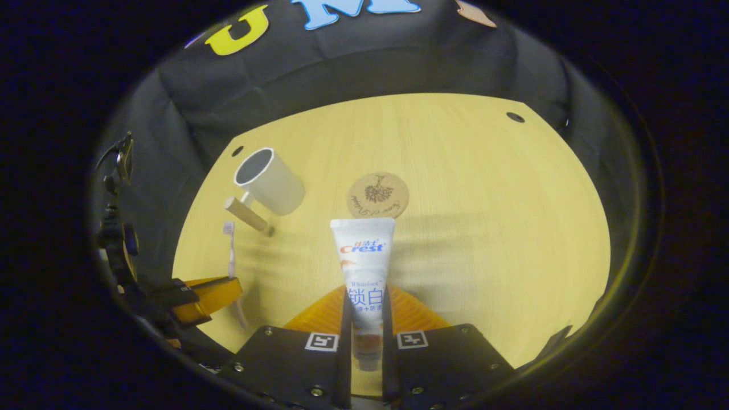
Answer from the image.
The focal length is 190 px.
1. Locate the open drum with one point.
no open drum in this image
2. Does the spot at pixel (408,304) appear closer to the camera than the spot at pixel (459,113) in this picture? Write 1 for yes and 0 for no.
1
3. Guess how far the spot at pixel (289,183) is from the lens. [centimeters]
26
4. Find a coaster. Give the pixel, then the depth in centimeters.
(377,195), 27 cm
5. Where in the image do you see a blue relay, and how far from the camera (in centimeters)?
not found
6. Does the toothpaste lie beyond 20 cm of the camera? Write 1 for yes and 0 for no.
0
